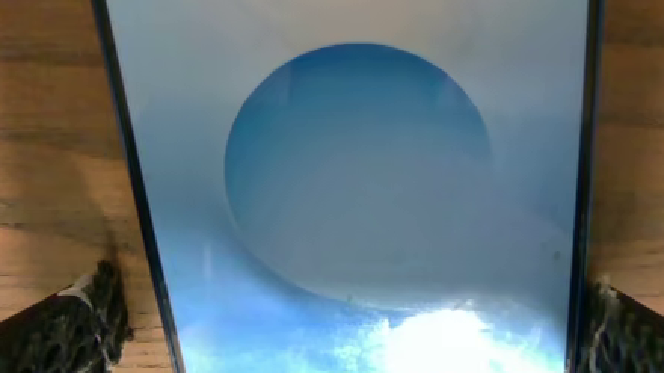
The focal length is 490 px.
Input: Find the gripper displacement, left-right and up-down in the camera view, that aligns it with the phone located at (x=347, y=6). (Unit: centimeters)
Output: That's 0 cm to the right and 6 cm up.
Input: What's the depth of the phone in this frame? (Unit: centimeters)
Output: Close to 8 cm.
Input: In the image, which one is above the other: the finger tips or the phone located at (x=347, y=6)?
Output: In the image, the phone located at (x=347, y=6) is above the finger tips.
